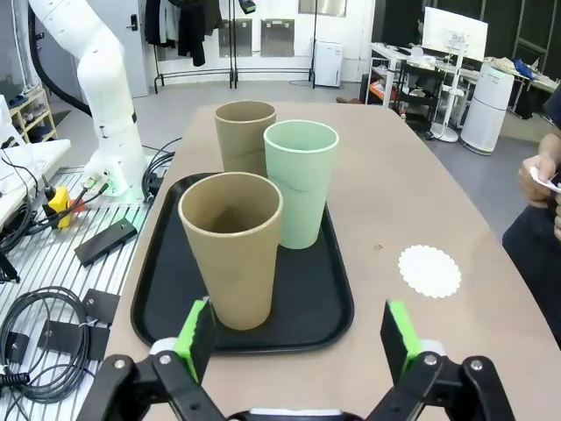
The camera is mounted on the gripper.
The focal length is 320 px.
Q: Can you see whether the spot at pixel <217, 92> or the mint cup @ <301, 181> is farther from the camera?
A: The spot at pixel <217, 92>.
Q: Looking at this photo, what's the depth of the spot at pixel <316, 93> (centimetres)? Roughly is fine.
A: 366 centimetres.
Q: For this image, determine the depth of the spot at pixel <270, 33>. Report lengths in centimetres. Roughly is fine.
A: 358 centimetres.
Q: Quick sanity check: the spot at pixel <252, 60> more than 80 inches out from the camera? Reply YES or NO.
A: YES.
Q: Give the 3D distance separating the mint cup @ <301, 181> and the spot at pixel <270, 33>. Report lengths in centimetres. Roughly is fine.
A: 401 centimetres.
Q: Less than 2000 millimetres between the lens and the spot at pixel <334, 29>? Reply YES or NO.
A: NO.
